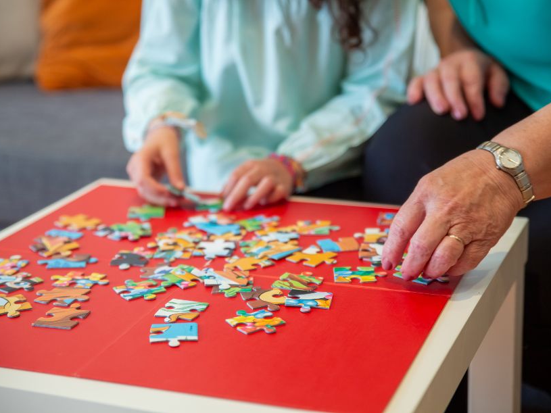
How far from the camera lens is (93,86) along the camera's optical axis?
228cm

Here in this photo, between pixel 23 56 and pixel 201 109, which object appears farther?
pixel 23 56

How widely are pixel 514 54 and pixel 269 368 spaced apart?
0.80m

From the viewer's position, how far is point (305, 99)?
1.48 metres

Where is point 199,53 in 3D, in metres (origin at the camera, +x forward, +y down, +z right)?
(1.50, -0.33, -0.16)

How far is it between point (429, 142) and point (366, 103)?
24 cm

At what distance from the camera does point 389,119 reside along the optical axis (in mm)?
1311

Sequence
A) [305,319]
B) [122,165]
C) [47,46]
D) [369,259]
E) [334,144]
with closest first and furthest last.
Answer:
1. [305,319]
2. [369,259]
3. [334,144]
4. [122,165]
5. [47,46]

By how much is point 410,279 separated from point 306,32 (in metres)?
0.75

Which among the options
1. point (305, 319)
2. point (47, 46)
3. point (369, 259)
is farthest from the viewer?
point (47, 46)

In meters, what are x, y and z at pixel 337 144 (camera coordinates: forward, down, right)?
(1.35, -0.12, 0.12)

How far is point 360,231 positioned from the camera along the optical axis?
1.01m

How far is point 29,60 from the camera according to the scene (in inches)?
92.9

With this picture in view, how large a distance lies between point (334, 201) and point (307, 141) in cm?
22

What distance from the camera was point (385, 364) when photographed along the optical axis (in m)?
0.65

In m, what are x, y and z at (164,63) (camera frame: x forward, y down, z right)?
(1.43, -0.29, -0.23)

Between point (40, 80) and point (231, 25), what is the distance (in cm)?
108

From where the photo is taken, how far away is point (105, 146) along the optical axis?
1835 mm

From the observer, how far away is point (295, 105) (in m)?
1.46

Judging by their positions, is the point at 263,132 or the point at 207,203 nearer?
the point at 207,203

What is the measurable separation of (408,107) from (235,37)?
14.9 inches

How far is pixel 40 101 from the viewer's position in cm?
215

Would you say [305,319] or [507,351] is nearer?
[305,319]
